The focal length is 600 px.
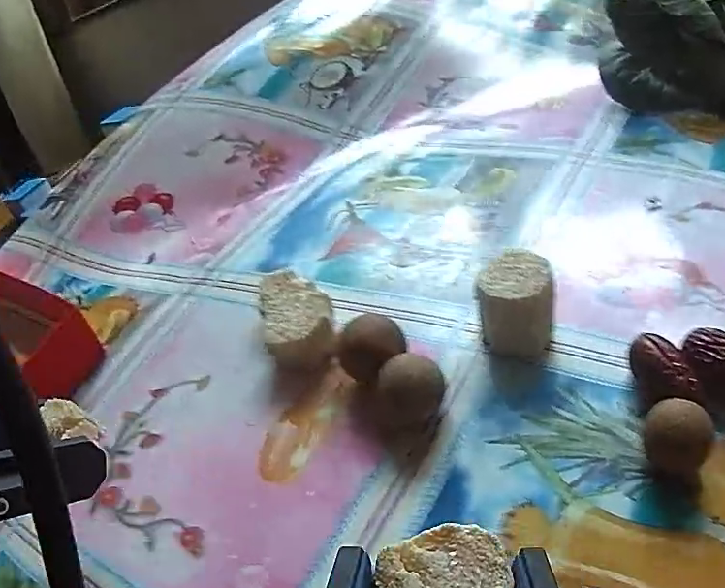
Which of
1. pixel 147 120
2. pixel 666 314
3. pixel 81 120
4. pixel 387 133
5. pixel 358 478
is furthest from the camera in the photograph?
pixel 81 120

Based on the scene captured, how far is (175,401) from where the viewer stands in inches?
9.04

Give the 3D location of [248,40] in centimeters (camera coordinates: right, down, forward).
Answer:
(-9.7, -21.4, 46.2)

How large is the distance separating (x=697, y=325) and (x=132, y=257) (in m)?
0.30

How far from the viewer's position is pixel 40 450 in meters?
0.05

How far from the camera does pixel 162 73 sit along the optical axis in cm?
171.0

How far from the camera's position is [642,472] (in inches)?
6.07

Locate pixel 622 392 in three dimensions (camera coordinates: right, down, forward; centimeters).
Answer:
(8.4, 3.0, 17.8)

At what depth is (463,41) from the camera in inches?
16.79

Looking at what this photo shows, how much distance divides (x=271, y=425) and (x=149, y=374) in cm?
7.6

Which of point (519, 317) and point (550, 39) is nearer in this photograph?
point (519, 317)

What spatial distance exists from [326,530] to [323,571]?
14mm

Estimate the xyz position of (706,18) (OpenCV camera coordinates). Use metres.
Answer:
(0.210, -0.192, 0.313)

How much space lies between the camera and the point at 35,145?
5.598 ft

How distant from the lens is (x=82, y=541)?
0.610 feet

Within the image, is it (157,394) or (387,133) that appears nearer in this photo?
(157,394)

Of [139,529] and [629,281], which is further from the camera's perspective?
[629,281]

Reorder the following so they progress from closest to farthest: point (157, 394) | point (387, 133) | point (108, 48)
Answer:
point (157, 394)
point (387, 133)
point (108, 48)

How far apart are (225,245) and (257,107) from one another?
0.439ft

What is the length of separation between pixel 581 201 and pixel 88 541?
10.02 inches

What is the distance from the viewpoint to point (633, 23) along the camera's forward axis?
338 millimetres

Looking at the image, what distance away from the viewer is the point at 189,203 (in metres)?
0.36

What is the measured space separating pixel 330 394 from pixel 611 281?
11.7 cm
